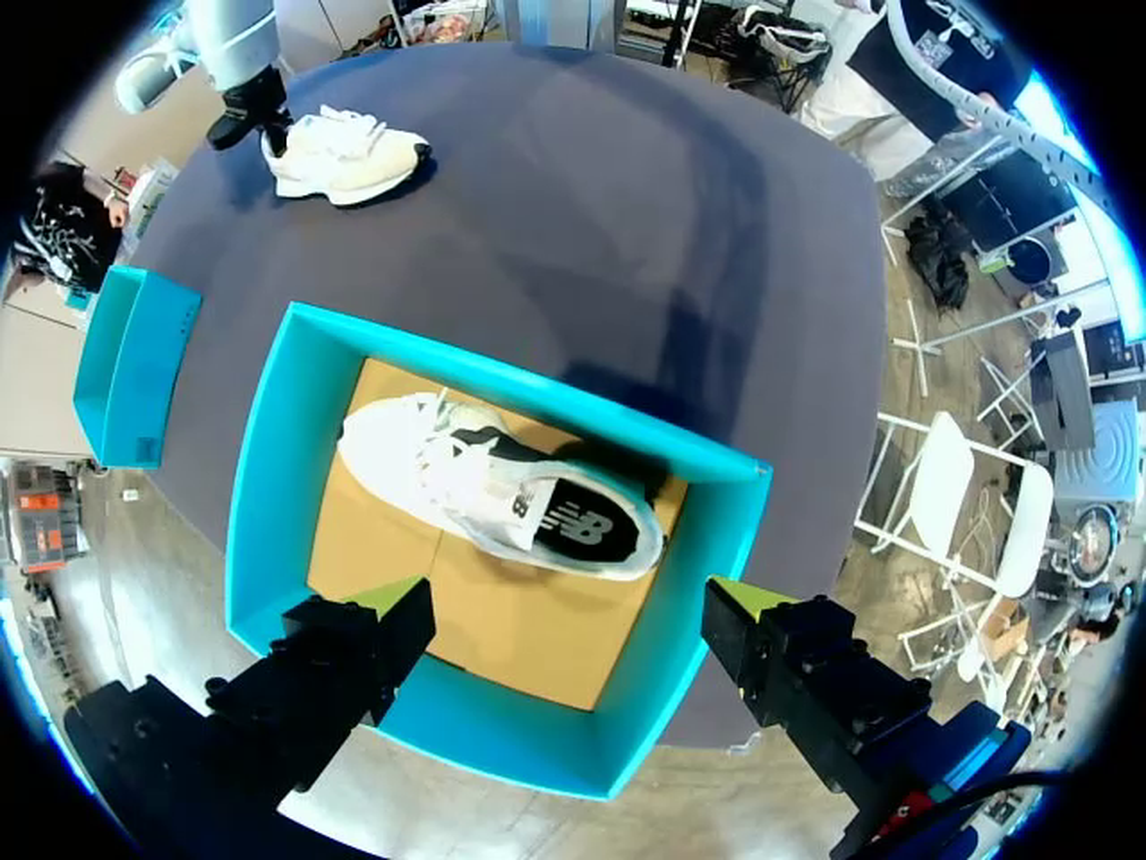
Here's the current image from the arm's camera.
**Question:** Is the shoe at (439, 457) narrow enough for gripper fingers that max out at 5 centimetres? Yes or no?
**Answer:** no

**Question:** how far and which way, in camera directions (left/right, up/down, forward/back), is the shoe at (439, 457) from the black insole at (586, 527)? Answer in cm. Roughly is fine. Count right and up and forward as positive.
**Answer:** -11, +6, -3

